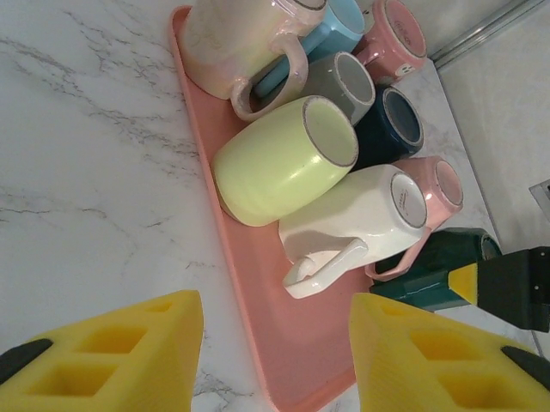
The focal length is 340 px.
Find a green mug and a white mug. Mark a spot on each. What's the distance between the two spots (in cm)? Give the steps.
Green mug: at (290, 154), depth ≈ 22.7 cm
White mug: at (369, 218), depth ≈ 23.9 cm
Offset in the image plane ≈ 7.1 cm
Depth offset = 23.9 - 22.7 = 1.2 cm
Total distance = √(offset in the image plane² + depth offset²) = √(7.1² + 1.2²) = 7.2 cm
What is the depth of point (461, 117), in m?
0.77
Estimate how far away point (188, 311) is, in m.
0.08
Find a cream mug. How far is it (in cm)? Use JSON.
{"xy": [229, 40], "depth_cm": 26.6}
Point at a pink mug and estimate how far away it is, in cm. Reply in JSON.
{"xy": [436, 178], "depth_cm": 29.7}
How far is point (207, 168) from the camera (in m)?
0.28
